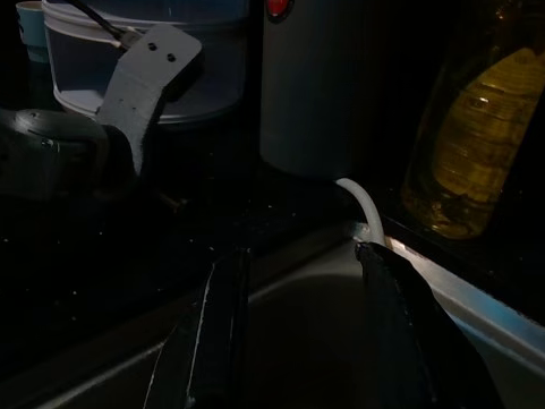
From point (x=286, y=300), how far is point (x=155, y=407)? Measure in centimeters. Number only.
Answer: 30.2
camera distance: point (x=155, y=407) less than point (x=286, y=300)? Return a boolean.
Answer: True
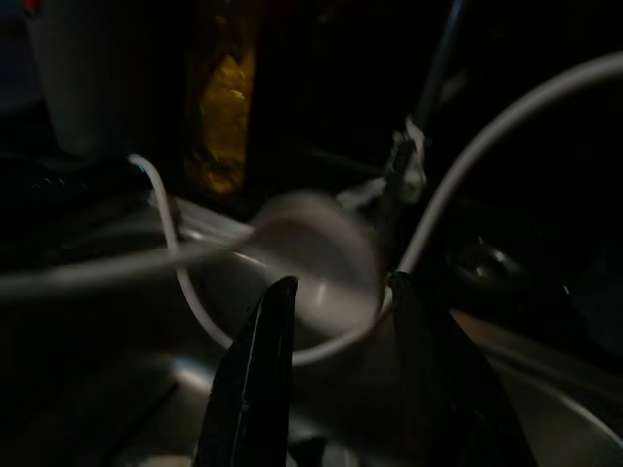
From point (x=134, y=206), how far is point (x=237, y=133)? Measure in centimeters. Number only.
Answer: 13.9
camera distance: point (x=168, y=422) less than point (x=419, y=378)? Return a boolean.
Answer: False
